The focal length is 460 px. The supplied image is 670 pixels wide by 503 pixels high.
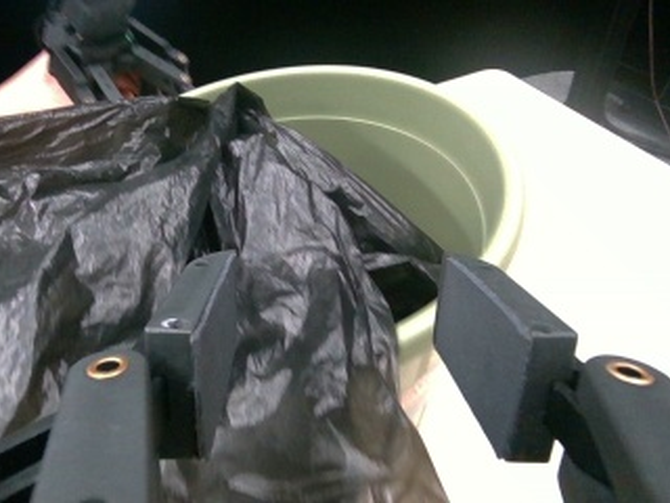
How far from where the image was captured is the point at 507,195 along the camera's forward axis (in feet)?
0.607

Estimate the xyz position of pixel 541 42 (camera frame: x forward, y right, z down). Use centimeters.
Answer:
(149.5, 64.6, -65.8)

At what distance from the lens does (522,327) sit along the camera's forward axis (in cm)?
7.3

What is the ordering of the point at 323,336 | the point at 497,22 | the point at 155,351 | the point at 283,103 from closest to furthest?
1. the point at 155,351
2. the point at 323,336
3. the point at 283,103
4. the point at 497,22

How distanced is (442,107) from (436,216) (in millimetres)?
60

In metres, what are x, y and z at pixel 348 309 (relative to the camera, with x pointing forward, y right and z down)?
(0.142, 0.004, 0.018)

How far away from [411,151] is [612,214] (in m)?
0.276

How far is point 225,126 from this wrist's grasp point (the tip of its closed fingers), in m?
0.105

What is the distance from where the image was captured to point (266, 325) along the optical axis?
0.434 feet

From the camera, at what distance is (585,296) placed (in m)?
0.386

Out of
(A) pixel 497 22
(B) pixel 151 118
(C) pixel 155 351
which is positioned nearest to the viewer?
(C) pixel 155 351

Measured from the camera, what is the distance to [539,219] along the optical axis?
1.477 feet

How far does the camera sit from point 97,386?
2.37 inches

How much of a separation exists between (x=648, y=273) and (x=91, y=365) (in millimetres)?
442

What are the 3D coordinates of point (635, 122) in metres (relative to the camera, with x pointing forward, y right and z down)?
(1.631, 1.010, -0.436)

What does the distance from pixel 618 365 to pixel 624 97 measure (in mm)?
1875

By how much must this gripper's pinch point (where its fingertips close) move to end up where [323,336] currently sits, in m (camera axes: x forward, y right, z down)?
(0.023, -0.002, 0.019)

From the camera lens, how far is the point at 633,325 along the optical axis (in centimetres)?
36.4

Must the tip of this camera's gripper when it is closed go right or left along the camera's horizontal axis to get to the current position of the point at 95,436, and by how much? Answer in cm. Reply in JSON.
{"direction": "left", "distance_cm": 2.7}

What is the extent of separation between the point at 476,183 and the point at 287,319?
13.7cm

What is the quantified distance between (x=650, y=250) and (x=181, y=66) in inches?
16.64

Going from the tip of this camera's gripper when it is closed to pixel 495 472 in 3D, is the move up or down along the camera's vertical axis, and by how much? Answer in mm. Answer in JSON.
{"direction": "down", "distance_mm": 134}

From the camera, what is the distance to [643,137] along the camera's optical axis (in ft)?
5.310

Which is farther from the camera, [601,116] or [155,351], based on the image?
[601,116]

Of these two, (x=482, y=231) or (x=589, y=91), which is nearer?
(x=482, y=231)

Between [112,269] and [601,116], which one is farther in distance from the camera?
[601,116]

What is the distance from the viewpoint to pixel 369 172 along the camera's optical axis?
294 millimetres
